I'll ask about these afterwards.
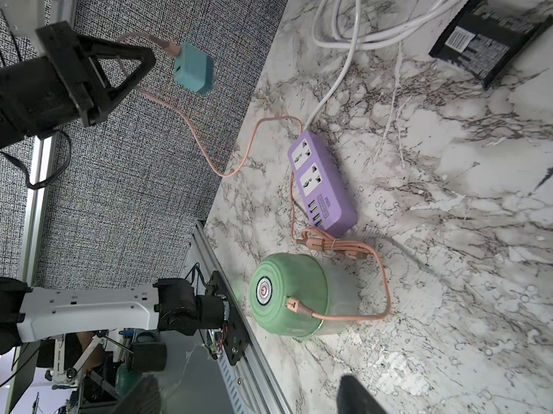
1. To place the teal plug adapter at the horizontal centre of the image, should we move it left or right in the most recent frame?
right
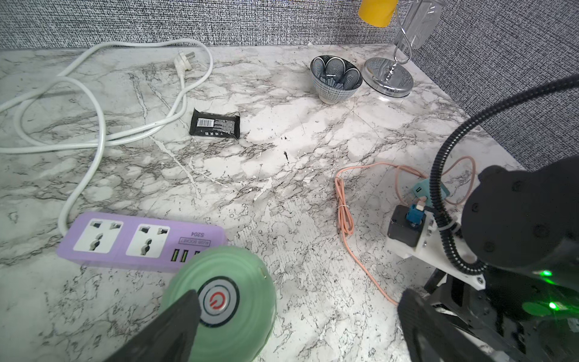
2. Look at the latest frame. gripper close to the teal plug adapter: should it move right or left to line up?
right
